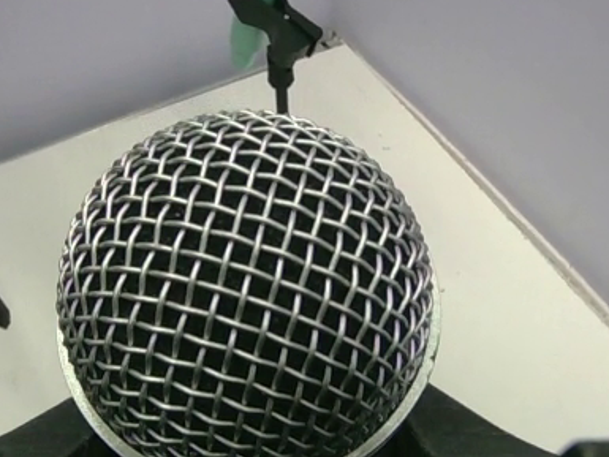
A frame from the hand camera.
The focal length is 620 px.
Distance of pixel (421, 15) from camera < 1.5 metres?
yes
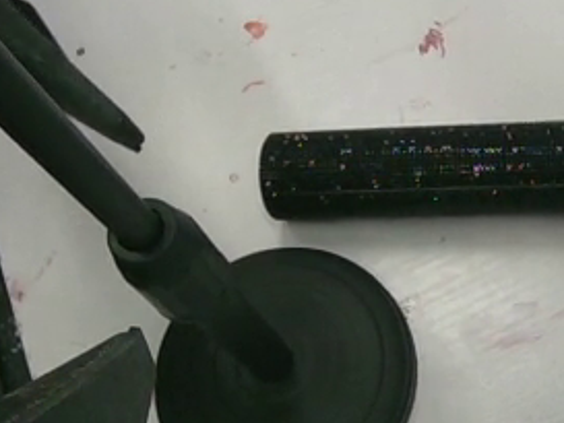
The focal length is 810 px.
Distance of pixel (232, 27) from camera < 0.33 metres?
no
